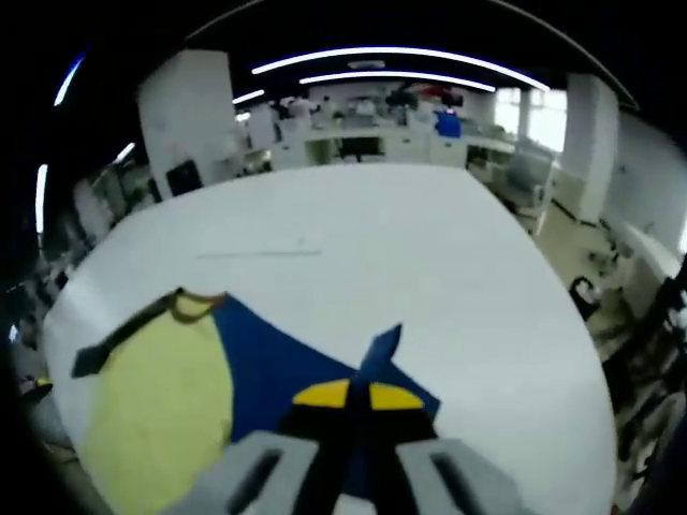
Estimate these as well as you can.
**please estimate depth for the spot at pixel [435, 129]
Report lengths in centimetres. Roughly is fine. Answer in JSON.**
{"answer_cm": 190}

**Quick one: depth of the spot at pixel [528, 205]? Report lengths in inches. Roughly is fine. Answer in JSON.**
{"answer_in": 55}

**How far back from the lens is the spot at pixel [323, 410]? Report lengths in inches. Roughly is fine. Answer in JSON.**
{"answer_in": 3}

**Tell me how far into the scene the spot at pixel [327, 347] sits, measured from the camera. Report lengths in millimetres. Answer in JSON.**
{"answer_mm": 251}

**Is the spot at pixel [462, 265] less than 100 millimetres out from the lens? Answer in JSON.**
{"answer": false}

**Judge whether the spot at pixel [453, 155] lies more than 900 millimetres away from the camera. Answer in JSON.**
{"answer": true}

